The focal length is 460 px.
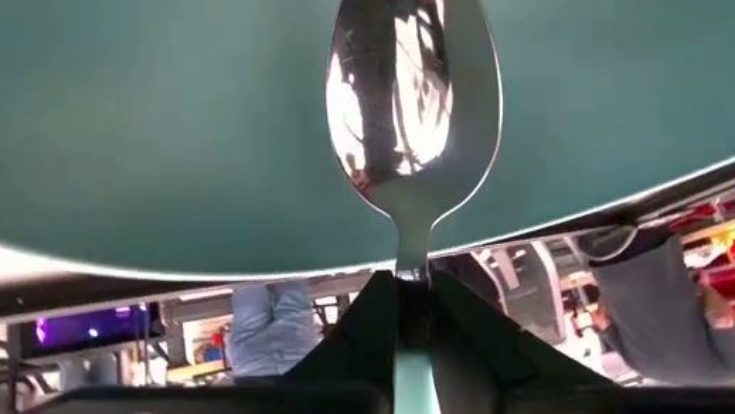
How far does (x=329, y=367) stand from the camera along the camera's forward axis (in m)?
0.061

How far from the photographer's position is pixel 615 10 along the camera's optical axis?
0.112 metres

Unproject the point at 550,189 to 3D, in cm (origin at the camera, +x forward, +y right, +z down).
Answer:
(11.9, 4.7, -0.5)

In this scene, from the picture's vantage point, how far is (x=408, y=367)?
0.294 ft

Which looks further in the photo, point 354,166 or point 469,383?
point 354,166

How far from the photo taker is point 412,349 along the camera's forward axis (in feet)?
0.300

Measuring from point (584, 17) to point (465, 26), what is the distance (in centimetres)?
4.0

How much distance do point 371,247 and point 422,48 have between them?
4.9cm

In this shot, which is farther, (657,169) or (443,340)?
(657,169)

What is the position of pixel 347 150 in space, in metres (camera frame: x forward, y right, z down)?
(0.102, -0.004, -0.012)

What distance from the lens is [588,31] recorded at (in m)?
0.116

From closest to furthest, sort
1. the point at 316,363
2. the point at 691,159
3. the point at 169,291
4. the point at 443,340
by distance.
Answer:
the point at 316,363 → the point at 443,340 → the point at 691,159 → the point at 169,291

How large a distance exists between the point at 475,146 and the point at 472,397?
54 millimetres

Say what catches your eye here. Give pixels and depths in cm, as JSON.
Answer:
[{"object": "teal handle", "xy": [409, 294], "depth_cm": 9.6}]

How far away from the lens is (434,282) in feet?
0.313

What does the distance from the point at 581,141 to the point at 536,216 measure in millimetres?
22

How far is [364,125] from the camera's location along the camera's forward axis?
0.100 m

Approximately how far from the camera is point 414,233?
0.327ft
